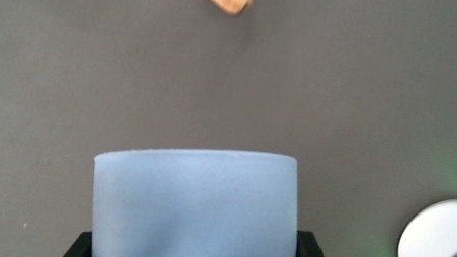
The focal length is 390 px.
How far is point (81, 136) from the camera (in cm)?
54.0
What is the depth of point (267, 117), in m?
0.531
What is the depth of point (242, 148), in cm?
54.3
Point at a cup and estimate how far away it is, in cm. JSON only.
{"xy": [195, 227], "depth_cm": 10.8}
